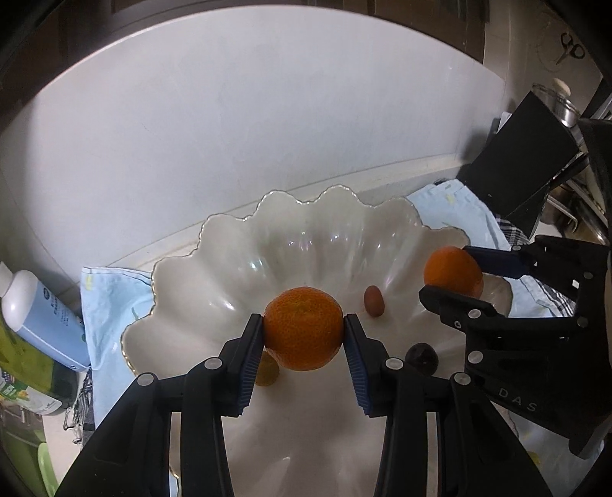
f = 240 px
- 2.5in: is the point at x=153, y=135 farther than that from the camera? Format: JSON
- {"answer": true}
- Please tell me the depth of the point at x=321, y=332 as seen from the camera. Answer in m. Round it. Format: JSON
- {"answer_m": 0.10}
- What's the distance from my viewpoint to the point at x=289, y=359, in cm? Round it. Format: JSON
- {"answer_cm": 10}
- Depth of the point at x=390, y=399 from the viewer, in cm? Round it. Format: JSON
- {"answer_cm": 7}
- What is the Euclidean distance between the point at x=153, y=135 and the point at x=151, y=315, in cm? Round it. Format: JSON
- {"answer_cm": 14}
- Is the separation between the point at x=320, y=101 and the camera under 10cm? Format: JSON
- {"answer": false}
